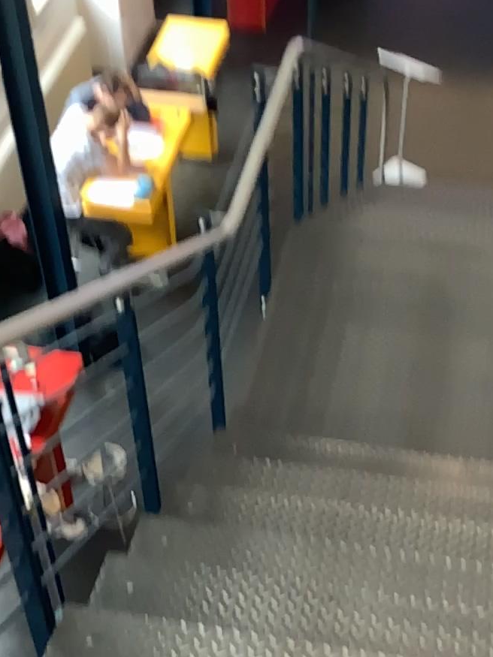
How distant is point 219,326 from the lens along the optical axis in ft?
15.6

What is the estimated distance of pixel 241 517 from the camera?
3722 mm

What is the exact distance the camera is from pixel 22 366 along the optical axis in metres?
2.63

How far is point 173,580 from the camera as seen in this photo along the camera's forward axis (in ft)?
10.4

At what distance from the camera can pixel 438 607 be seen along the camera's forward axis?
312cm

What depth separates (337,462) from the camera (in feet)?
14.3

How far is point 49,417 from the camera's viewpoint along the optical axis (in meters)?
2.81
